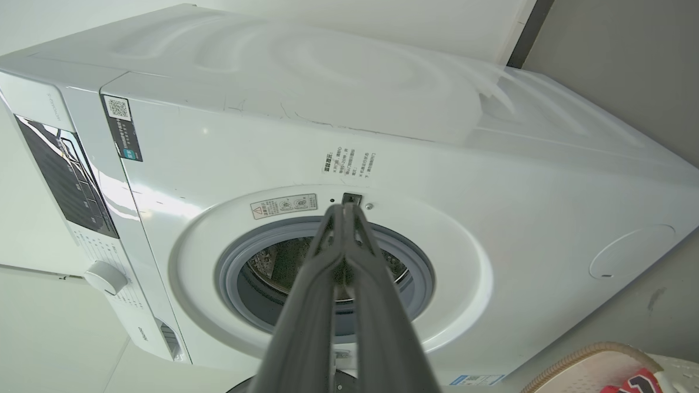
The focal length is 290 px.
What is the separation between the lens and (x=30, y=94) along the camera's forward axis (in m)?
0.242

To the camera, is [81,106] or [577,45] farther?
[577,45]

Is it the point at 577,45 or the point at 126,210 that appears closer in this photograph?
the point at 126,210

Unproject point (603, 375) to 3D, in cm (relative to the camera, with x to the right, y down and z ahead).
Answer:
(35.4, 24.9, 39.3)

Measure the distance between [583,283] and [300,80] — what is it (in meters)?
0.493

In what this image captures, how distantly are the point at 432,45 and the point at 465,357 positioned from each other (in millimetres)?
746

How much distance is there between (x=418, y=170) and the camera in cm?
29.3

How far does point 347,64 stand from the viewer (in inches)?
17.25

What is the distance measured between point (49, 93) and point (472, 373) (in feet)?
2.738

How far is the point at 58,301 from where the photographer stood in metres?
1.092

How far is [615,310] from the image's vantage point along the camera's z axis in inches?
18.60

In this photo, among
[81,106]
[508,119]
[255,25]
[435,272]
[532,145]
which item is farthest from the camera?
[255,25]

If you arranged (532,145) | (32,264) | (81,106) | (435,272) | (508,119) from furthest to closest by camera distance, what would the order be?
1. (32,264)
2. (435,272)
3. (508,119)
4. (532,145)
5. (81,106)

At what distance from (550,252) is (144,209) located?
0.504m

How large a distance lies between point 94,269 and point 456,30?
903mm

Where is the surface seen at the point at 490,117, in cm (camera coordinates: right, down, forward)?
(17.6, -9.9, 36.5)

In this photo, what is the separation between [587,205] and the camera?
0.331m

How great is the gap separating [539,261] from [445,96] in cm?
25.7

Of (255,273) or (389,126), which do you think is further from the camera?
(255,273)

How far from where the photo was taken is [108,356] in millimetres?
994

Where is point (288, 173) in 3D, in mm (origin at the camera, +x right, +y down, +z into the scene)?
(-62, -24, 290)

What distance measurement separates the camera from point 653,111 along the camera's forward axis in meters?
0.458

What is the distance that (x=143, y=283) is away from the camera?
41.5cm
